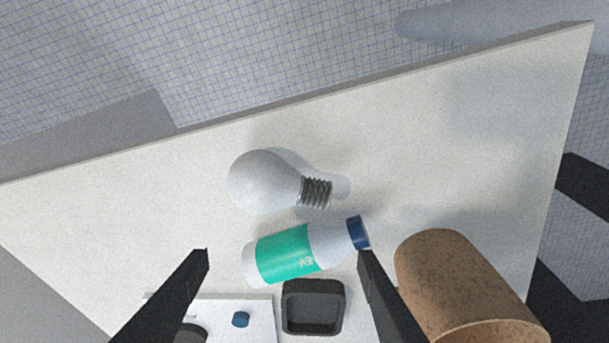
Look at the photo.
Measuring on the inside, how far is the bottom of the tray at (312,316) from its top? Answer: approx. 13 millimetres
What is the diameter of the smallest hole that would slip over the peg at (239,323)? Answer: approx. 22 millimetres
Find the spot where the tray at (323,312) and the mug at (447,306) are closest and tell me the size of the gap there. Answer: approx. 35 millimetres
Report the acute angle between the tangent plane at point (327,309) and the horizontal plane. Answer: approx. 0 deg
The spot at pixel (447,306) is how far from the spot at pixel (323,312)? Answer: approx. 177 millimetres
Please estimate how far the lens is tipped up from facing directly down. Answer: approx. 30 deg
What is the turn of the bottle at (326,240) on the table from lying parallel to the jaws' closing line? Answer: approx. 25 deg
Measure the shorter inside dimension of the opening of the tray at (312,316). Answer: approx. 63 millimetres
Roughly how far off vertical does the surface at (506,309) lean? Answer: approx. 0 deg
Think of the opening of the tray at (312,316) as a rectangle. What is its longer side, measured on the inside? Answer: approx. 76 millimetres
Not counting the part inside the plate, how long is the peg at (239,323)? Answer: approx. 9 millimetres
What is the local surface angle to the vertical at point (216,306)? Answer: approx. 90 deg
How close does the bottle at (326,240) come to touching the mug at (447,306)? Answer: approx. 45 millimetres
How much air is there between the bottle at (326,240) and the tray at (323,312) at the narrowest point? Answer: approx. 37 millimetres
